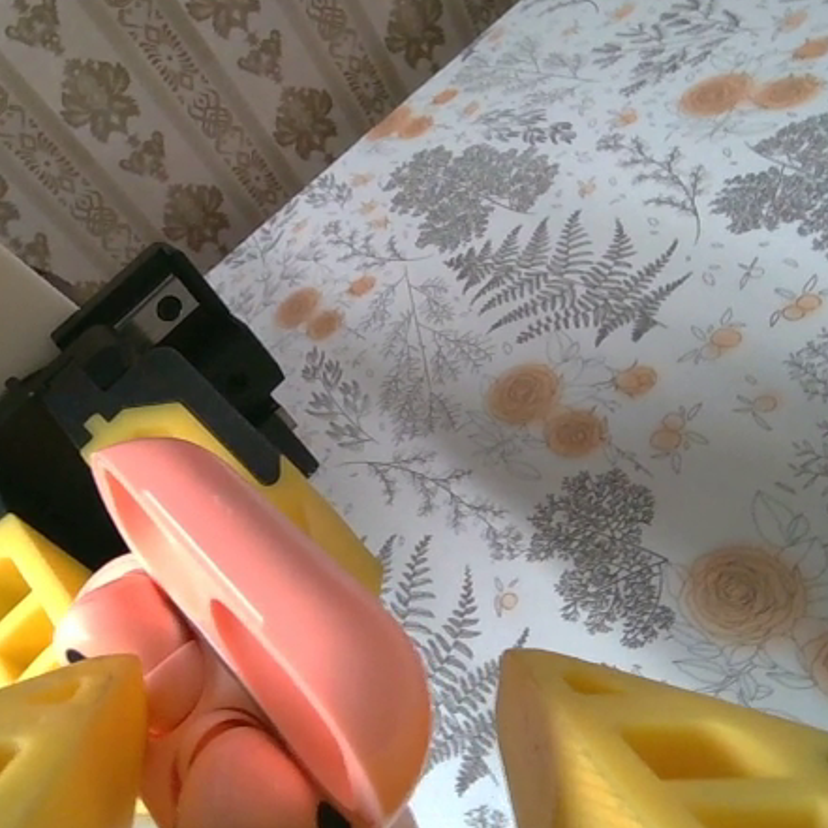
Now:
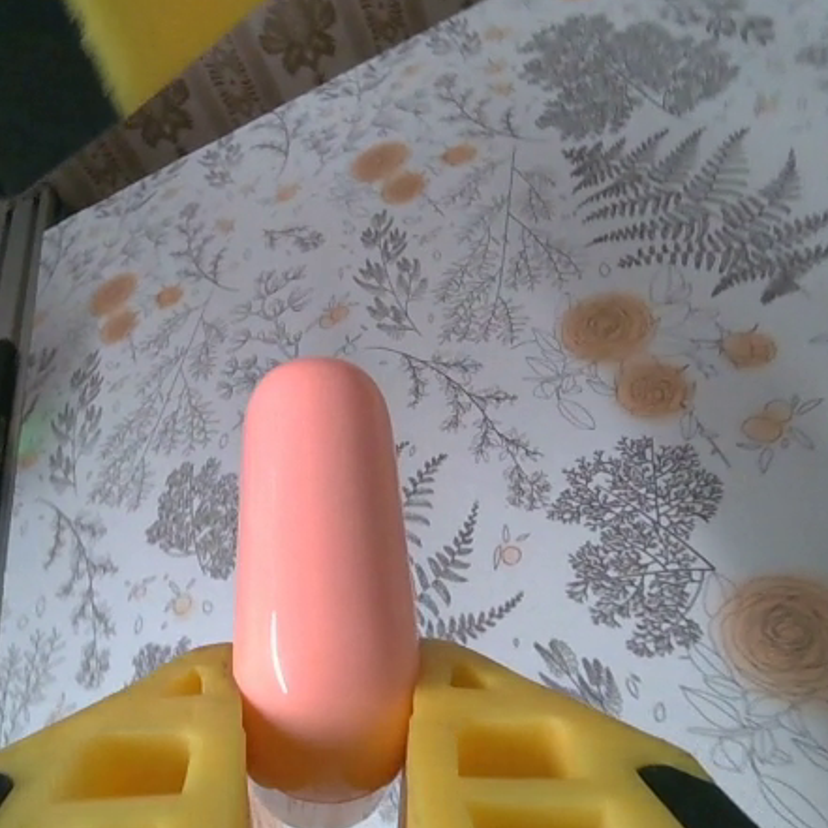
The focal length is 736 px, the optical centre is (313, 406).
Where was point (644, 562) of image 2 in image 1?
[613, 572]
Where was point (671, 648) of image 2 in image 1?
[656, 634]
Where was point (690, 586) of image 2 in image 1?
[654, 580]
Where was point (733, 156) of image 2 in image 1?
[576, 234]
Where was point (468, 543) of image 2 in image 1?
[471, 602]
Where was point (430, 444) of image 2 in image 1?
[414, 530]
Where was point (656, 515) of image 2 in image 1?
[610, 531]
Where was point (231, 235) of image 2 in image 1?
hidden
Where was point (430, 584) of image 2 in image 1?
[452, 646]
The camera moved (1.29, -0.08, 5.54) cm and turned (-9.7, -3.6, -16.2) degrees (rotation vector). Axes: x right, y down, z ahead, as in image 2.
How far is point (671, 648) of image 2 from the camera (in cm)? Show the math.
Same point in image 1: (656, 634)
Lens distortion: small
With the camera's turn undone = (656, 634) rotated by (9.7, 3.6, 16.2) degrees = (636, 599)
Parallax in y = 599 - 648 = -49 px
Pixels from centre = 599 - 406 = 193 px
Depth = (focal length * move down - pixels from centre * move ahead) / parallax = (736 * (-0.08) - 193 * 5.54) / (-49) = (-58.88 - 1069.22) / (-49) = -1128.1 / (-49) = 23.0 cm
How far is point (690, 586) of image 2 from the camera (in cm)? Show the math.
Same point in image 1: (654, 580)
Lens distortion: small
With the camera's turn undone = (654, 580) rotated by (9.7, 3.6, 16.2) degrees = (653, 550)
Parallax in x = 653 - 690 = -37 px
Pixels from centre = 653 - 313 = 340 px
Depth = (focal length * move right - pixels from centre * move ahead) / parallax = (736 * 1.29 - 340 * 5.54) / (-37) = (949.44 - 1883.6) / (-37) = -934.16 / (-37) = 25.2 cm
